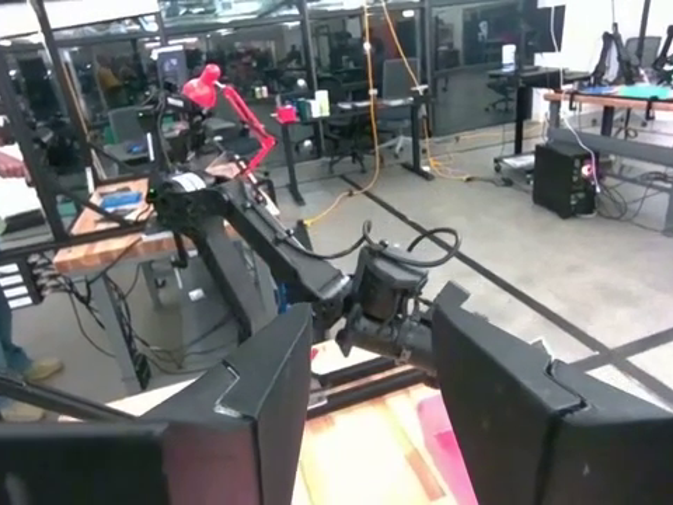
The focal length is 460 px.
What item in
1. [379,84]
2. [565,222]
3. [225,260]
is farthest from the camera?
[379,84]

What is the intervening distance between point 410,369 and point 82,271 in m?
1.202

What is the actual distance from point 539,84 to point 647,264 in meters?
1.793

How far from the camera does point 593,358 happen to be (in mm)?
1997

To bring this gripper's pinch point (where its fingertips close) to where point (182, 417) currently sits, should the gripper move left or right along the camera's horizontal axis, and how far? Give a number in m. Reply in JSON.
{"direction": "left", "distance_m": 0.030}

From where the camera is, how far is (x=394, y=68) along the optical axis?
4.414 m

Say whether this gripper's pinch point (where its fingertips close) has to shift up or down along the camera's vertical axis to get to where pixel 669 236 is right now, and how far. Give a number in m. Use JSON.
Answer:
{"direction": "up", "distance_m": 0.123}

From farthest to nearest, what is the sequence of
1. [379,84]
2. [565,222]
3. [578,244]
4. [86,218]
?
[379,84] > [565,222] > [578,244] > [86,218]

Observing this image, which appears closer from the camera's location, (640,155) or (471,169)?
(640,155)

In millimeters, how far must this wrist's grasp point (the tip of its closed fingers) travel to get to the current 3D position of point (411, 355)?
434

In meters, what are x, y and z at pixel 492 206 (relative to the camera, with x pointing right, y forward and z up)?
(1.299, 3.777, 0.379)

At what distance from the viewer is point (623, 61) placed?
10.688 ft

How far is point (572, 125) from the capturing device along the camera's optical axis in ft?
11.730

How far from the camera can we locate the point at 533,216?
3499 mm

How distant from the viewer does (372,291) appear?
0.505 m

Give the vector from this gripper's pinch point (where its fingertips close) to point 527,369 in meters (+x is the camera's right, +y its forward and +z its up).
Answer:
(0.019, -0.037, -0.001)

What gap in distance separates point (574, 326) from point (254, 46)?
12.204 ft

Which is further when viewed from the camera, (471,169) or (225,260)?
(471,169)

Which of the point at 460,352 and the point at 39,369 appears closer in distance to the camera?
the point at 460,352

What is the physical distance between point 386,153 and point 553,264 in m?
2.897

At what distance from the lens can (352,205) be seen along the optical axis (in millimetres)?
4175

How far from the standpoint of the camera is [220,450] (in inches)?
1.76

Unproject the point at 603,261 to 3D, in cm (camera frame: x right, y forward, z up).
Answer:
(162.4, 275.1, -5.5)

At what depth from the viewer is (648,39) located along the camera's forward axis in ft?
11.008

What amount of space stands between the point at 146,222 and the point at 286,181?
309.3cm

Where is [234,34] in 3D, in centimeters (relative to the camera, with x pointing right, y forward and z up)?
(-96.4, 429.7, 207.0)

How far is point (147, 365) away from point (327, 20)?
3743 millimetres
